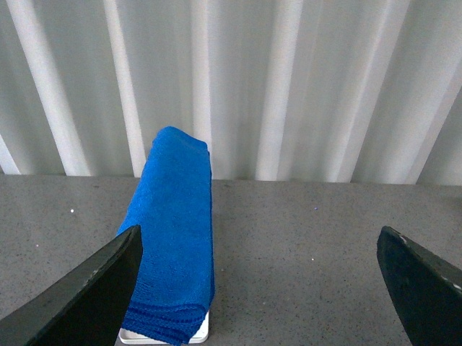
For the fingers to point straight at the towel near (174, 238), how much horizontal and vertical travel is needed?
left: 2.6 inches / down: 5.2 inches

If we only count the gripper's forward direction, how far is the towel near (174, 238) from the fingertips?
5.8 inches

